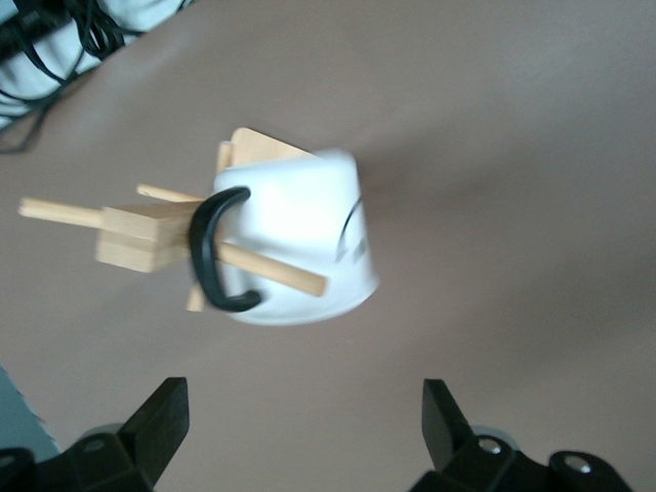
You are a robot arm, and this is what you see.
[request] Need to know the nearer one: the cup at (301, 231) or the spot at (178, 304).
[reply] The cup at (301, 231) is closer.
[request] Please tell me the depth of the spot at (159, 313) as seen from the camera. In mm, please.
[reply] The camera is 540 mm from the spot at (159, 313).
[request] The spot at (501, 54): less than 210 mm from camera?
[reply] nope
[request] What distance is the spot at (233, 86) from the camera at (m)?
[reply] 0.49 m, roughly.
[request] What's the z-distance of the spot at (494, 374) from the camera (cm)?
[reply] The spot at (494, 374) sits about 52 cm away.
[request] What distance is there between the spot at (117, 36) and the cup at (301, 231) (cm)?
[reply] Looks like 45 cm.
